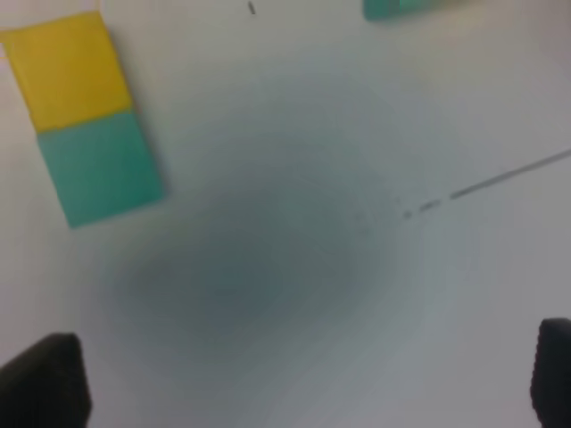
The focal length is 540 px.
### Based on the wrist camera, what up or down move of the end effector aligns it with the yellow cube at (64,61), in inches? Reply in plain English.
The TCP, moving up or down in the tool frame to center on the yellow cube at (64,61), needs to go 1.8 inches up.

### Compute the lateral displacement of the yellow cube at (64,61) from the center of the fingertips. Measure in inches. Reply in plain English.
Lining my fingers up with the yellow cube at (64,61) takes a sideways move of 3.6 inches to the left.

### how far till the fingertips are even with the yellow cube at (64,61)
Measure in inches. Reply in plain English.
The forward distance from the fingertips along the gripper's pointing direction to the yellow cube at (64,61) is 5.4 inches.

